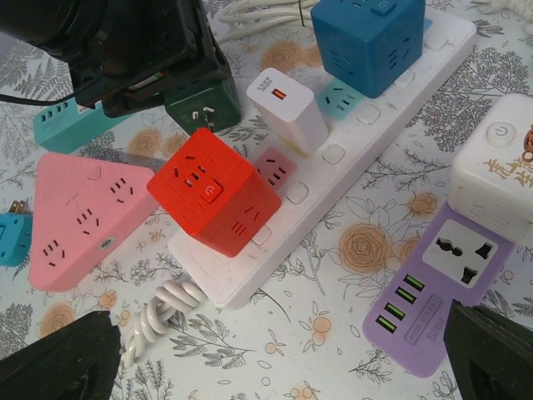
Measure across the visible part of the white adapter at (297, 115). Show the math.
True span: about 6.9 cm
Edge pixels: (256, 77), (324, 140)
Span in pixels = sqrt((324 - 256)^2 + (140 - 77)^2) = 93 px
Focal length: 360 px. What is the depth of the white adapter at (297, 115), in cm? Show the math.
Depth = focal length * true span / span in pixels = 360 * 6.9 / 93 = 26.7 cm
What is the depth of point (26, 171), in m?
0.431
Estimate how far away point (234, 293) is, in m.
0.261
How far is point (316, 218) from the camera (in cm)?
28.3
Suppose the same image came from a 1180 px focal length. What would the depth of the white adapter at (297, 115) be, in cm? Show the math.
Depth = focal length * true span / span in pixels = 1180 * 6.9 / 93 = 87.5 cm
